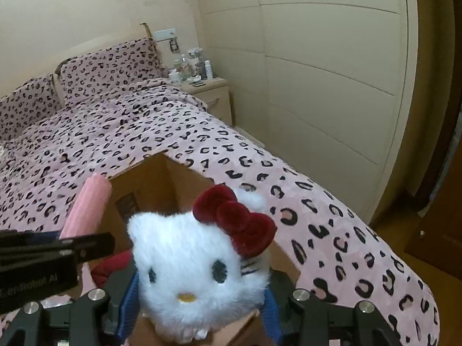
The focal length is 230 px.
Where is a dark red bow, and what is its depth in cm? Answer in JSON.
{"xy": [251, 231], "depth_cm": 8.2}
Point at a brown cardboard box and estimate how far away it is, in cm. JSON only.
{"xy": [159, 185], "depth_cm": 32.4}
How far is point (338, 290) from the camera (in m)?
0.280
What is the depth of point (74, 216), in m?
0.158
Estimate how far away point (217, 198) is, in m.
0.088
